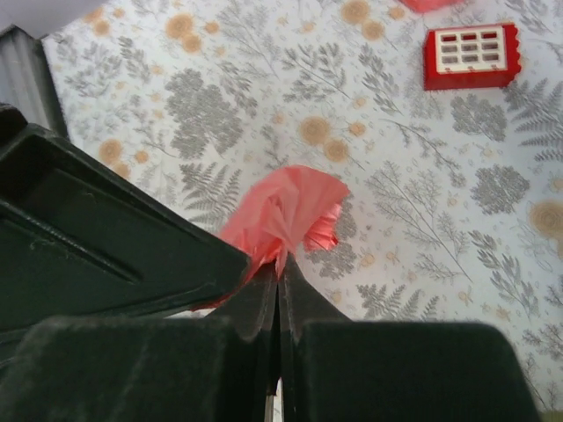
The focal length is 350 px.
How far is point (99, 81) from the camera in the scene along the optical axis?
1.769 feet

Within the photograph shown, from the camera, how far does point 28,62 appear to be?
57.7 centimetres

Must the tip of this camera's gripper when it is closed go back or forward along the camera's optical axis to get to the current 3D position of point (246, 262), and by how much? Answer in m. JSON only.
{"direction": "back", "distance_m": 0.035}

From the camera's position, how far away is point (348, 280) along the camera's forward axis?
409mm

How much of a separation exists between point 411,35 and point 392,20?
34 mm

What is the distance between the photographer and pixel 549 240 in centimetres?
37.5

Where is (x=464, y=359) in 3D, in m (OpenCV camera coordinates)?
(0.017, 0.013, 0.031)

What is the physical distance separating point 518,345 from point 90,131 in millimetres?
627

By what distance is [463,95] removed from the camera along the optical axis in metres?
0.423

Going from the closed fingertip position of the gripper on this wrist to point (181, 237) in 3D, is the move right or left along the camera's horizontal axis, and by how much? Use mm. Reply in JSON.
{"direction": "left", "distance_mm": 31}

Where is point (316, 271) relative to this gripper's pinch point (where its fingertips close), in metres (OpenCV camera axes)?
(0.043, 0.049, 0.269)

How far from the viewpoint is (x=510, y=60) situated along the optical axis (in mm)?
388

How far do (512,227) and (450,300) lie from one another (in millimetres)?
108

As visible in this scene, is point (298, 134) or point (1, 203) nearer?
point (1, 203)

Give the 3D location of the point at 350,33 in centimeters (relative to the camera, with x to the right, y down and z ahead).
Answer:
(9.4, -24.7, 46.9)

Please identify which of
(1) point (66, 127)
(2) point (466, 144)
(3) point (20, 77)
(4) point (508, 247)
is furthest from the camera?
(3) point (20, 77)

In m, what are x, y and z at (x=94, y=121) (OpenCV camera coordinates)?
(-0.287, -0.143, 0.526)

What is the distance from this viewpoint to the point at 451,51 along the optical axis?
1.320 feet

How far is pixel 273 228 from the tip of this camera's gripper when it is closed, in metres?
0.014

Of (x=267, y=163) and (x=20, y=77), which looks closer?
(x=267, y=163)

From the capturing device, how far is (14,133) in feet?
0.319

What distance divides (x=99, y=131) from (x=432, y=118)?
1.550 feet

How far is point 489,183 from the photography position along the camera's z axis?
15.68 inches

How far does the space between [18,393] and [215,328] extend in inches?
0.68

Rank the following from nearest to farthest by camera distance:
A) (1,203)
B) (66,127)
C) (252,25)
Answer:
(1,203), (252,25), (66,127)

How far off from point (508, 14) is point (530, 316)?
1.206 ft

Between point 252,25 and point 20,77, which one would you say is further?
point 20,77
